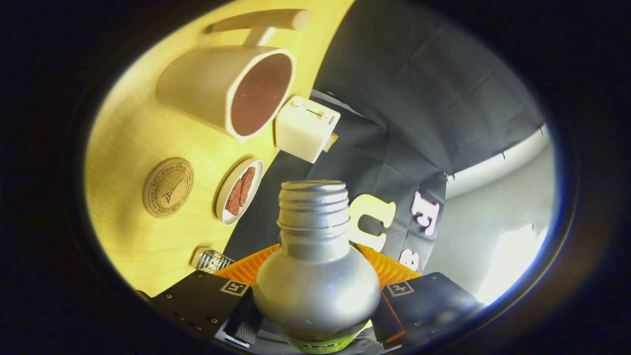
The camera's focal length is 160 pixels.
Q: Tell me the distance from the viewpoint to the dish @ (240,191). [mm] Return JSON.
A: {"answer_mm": 417}
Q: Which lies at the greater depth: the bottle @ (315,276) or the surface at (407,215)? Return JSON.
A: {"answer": "surface at (407,215)"}
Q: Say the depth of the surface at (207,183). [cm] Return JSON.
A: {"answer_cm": 29}
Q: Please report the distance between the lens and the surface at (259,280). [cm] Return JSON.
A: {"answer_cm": 7}
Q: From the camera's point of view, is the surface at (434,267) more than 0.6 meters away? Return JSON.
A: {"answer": true}
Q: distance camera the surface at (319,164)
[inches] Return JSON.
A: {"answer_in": 30}
